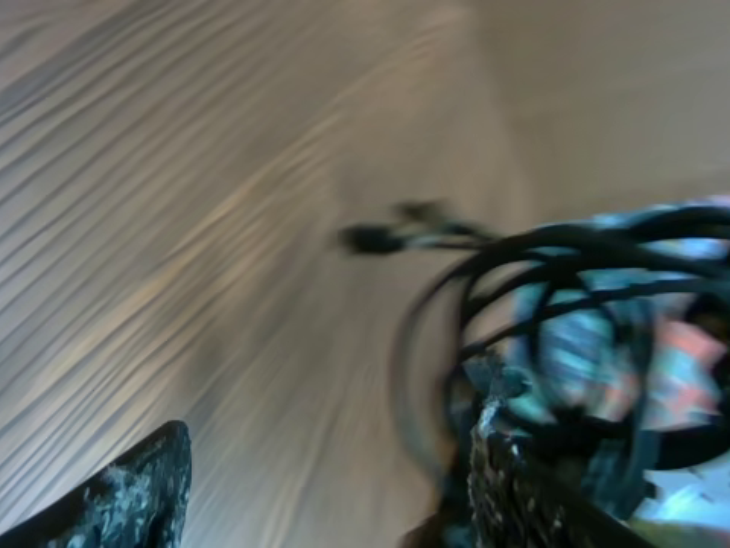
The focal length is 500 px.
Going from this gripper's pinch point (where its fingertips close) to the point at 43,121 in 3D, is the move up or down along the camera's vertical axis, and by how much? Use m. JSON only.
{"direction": "up", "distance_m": 0.103}

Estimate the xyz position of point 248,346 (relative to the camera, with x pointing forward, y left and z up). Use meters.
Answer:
(0.304, 0.072, -0.045)

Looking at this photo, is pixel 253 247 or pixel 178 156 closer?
pixel 178 156

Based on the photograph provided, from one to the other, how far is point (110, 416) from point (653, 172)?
0.885m

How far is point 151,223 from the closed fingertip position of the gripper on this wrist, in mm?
203

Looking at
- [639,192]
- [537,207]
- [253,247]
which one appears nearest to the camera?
[253,247]

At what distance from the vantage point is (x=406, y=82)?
54.1cm

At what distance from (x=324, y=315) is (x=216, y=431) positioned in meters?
0.124

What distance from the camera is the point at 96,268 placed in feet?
0.750

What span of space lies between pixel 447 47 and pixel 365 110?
10.54 inches

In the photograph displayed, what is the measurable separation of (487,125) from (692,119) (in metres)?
0.311

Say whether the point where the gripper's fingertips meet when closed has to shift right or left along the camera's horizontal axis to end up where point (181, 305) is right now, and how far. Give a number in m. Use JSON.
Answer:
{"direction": "left", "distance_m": 0.095}

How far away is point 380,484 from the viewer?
40.8 centimetres

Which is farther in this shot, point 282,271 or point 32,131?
point 282,271

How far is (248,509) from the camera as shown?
289 mm

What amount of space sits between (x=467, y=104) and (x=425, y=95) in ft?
0.484

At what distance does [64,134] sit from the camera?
22.3cm

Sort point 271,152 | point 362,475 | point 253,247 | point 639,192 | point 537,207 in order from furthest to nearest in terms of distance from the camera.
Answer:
point 537,207 → point 639,192 → point 362,475 → point 271,152 → point 253,247

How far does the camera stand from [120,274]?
23.9 centimetres

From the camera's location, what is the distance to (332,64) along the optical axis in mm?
422

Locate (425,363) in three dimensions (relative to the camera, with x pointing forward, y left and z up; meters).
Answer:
(0.499, -0.059, -0.089)

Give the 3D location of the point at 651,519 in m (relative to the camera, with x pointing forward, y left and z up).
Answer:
(0.424, -0.240, -0.207)

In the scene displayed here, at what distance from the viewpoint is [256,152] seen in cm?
33.1

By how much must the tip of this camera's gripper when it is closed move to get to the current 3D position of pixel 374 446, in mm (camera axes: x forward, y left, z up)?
(313, -14, -108)

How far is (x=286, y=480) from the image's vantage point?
1.045ft

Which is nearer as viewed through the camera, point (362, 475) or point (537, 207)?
point (362, 475)

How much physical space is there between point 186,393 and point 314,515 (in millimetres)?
139
